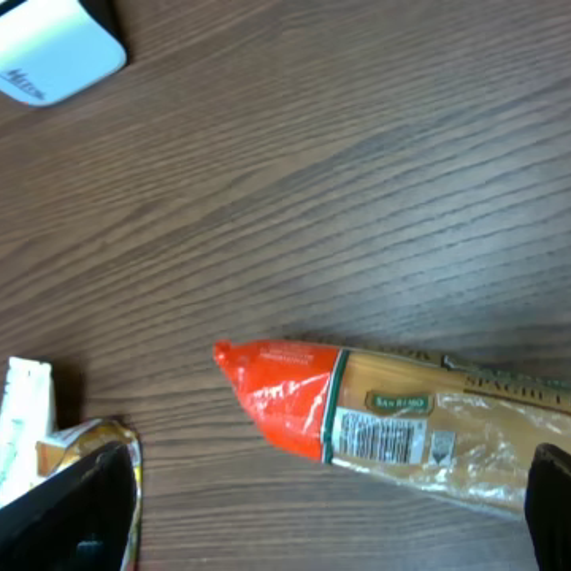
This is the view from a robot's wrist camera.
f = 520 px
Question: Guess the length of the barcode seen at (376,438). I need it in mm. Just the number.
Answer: 42

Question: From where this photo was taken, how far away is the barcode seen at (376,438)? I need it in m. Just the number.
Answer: 0.244

